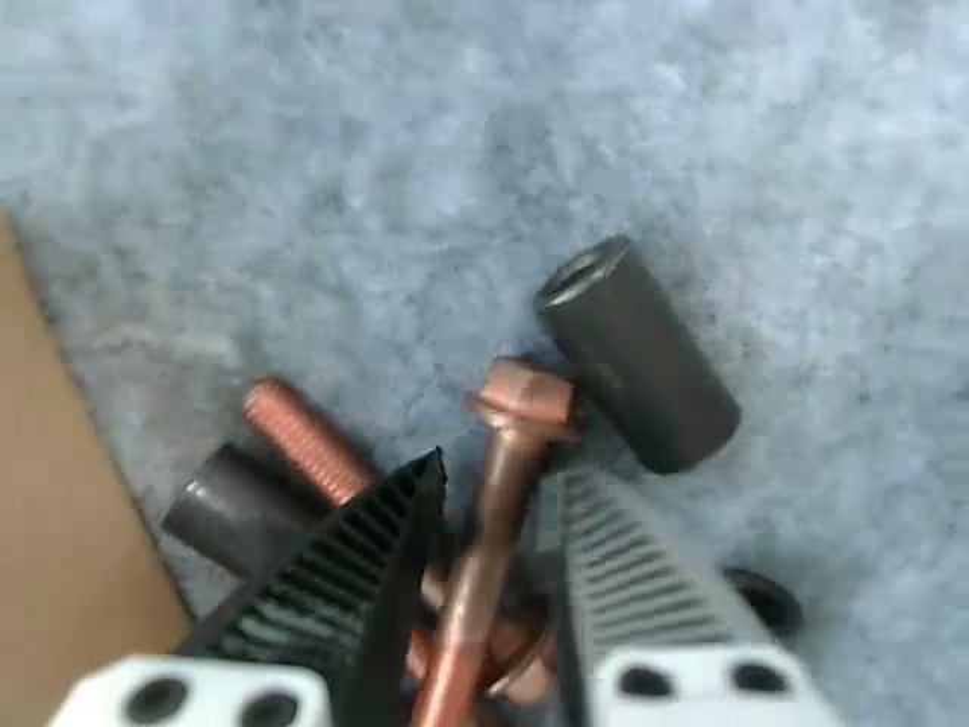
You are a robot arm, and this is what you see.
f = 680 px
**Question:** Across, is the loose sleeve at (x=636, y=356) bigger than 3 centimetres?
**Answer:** No.

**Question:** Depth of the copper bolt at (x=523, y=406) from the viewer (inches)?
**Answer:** 4.1 inches.

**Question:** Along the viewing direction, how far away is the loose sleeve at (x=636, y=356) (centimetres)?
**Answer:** 9.8 centimetres.

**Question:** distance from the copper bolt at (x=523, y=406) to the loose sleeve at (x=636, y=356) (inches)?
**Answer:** 0.7 inches.

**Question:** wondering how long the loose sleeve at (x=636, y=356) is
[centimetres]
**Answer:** 3.6 centimetres.

